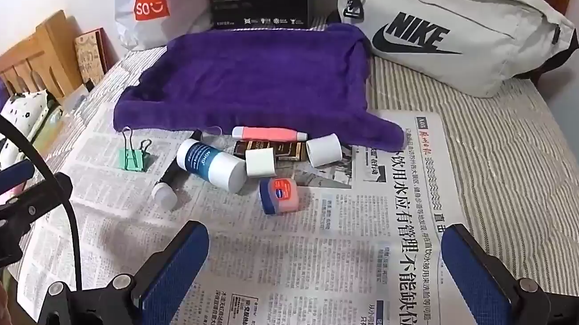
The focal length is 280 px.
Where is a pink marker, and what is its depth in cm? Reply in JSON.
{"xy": [242, 133], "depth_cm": 31.0}
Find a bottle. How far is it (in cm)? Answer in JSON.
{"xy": [217, 167], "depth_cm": 25.1}
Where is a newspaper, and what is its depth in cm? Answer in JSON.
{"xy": [331, 309], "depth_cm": 19.5}
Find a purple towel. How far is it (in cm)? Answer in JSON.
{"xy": [301, 81], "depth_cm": 38.9}
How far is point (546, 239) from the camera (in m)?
0.225
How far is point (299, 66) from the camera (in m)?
0.415
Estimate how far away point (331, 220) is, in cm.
25.0
